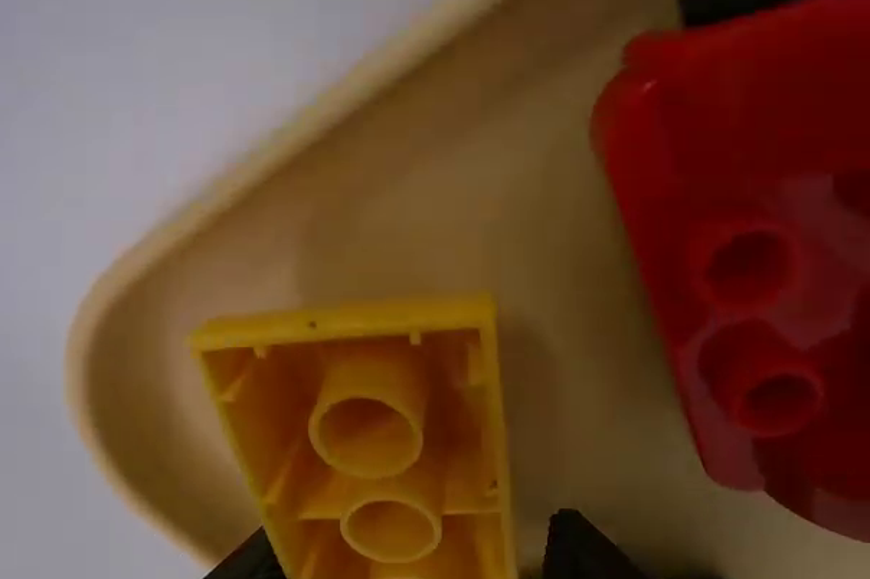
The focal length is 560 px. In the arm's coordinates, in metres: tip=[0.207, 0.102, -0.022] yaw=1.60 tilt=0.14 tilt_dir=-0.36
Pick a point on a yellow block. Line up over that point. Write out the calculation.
Yellow block: at (424, 494)
Where the gripper would land: (424, 545)
Gap right in the picture ≈ 0.001 m
Gap up in the picture ≈ 0.028 m
Picture right, in the arm's axes = (cos(yaw), sin(yaw)) = (cos(1.60), sin(1.60)) = (-0.029, 1.000)
Picture up, in the arm's axes = (-sin(yaw), cos(yaw)) = (-1.000, -0.029)
Move = gap right * picture right + gap up * picture up = 0.001 * (-0.029, 1.000) + 0.028 * (-1.000, -0.029) = (-0.028, 0.000) m
New position = tip + move = (0.207, 0.102) + (-0.028, 0.000) = (0.179, 0.102) m
Distance to move = sqrt((-0.028)^2 + 0.000^2) = 0.028 m
Lined up before moving (within 0.02 m)? 0.028 >= 0.02, so no
